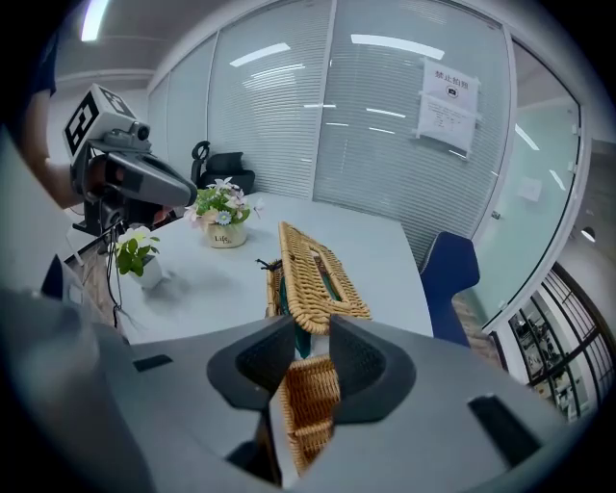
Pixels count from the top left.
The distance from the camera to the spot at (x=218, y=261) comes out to 36.3 centimetres.
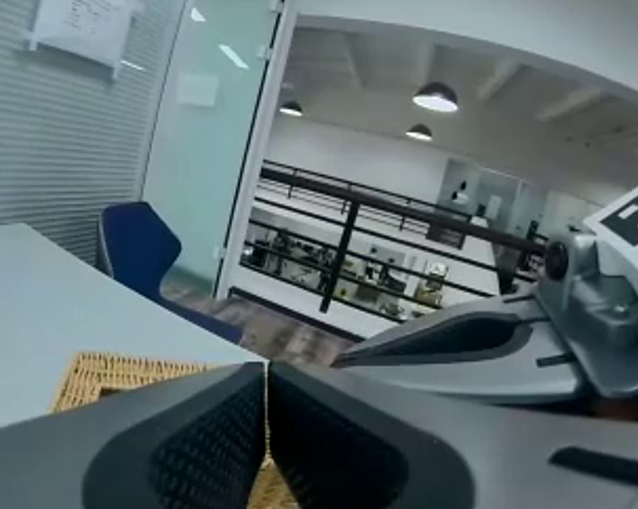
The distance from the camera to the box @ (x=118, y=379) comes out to 26.2 centimetres.
